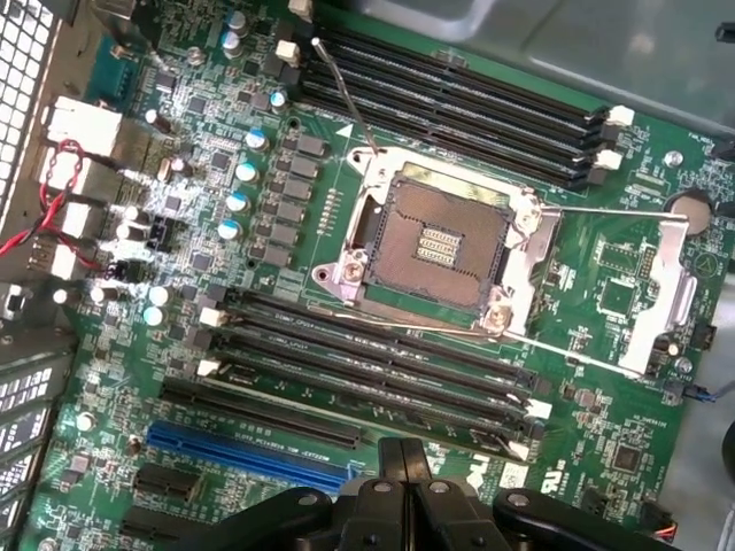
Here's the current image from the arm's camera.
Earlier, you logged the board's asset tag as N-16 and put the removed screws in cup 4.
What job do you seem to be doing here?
I seem to be working on a computer motherboard, perhaps fitting or removing parts.
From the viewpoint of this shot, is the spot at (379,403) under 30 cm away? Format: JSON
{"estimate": true}
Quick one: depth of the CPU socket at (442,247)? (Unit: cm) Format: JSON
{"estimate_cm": 21.2}
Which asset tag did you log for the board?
I logged the board's asset tag as N-16.
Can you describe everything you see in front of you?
A green motherboard sits in a metal case, with an open processor socket in the middle and long dark memory slots on two sides of it. There is a blue expansion slot toward the lower left and a red and black twisted wire at the left. A black gripper reaches in from the bottom edge.
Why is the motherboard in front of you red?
It isn't red; it's green.
